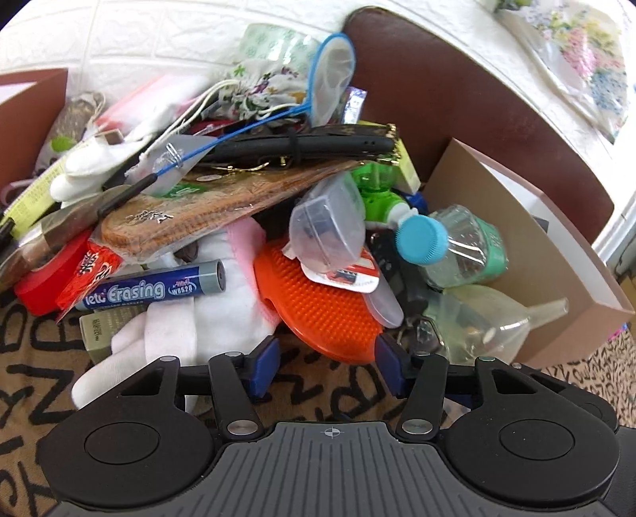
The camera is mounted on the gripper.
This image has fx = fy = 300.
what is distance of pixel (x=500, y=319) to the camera 7.6 in.
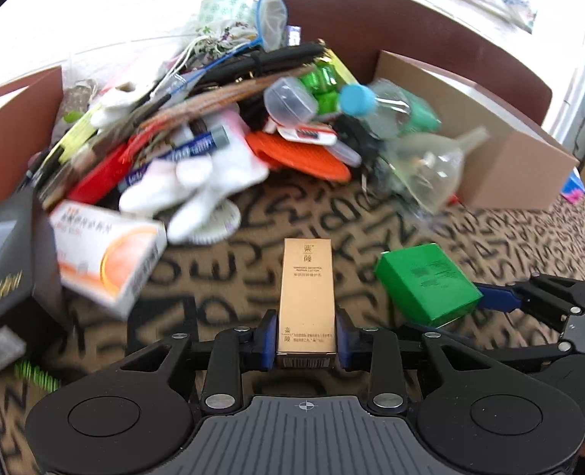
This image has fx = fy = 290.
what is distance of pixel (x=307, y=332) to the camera 5.1 in.
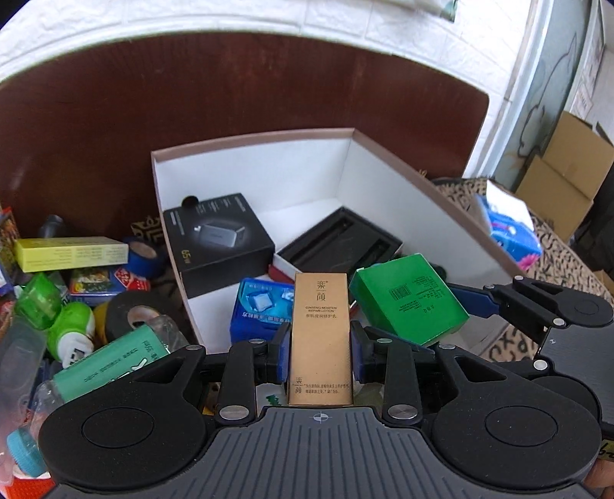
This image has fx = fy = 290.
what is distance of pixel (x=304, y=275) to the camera 6.4 in.
